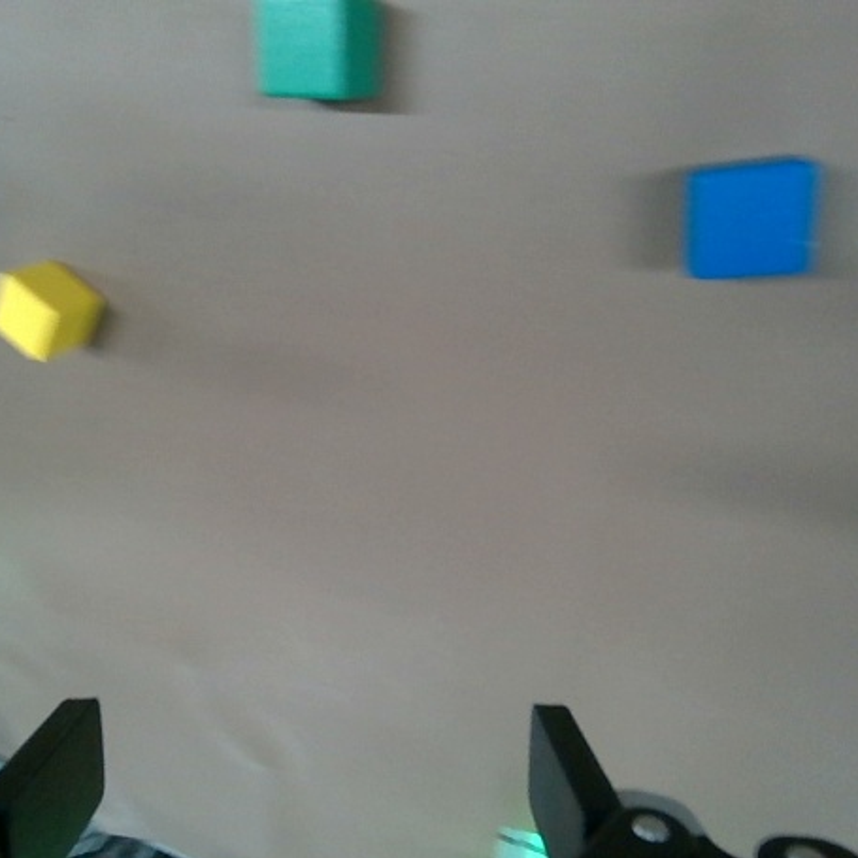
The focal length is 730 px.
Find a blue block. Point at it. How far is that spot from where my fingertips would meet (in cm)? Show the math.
Where the fingertips would meet: at (324, 721), depth ≈ 16.4 cm
Blue block: at (751, 208), depth ≈ 32.9 cm
Forward = object depth - fingertip depth = 32.9 - 16.4 = 16.5 cm
Right of the fingertips ≈ 18.3 cm
Down from the fingertips ≈ -17.2 cm
Distance = sqrt(forward^2 + right^2 + down^2) = sqrt(16.5^2 + 18.3^2 + (-17.2)^2) = 30.0 cm
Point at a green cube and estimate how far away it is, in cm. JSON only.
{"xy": [319, 46], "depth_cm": 36.9}
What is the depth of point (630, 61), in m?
0.363
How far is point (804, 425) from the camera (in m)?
0.406
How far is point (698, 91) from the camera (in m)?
0.358
